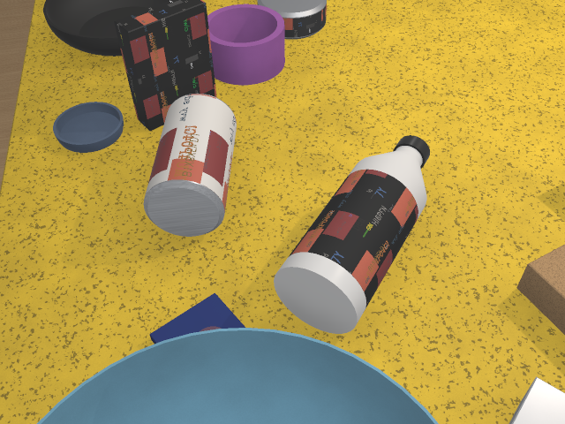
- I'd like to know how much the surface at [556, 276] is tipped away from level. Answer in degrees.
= 0
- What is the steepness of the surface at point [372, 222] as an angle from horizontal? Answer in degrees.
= 24
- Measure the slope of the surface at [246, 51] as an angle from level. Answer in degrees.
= 89
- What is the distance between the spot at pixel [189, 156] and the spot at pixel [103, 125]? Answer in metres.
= 0.17
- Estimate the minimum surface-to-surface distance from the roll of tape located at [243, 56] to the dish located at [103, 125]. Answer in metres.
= 0.12
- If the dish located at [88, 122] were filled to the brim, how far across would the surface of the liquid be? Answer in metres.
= 0.06
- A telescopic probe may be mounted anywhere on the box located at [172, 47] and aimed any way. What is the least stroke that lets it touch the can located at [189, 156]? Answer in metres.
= 0.04
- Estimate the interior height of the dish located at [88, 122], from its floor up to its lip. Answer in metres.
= 0.01
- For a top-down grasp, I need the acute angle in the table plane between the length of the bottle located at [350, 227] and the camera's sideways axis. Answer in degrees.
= 60
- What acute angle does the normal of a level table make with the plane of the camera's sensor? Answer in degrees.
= 47
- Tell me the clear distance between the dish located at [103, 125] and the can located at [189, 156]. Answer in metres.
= 0.06
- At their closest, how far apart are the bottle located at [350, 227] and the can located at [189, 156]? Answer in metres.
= 0.07
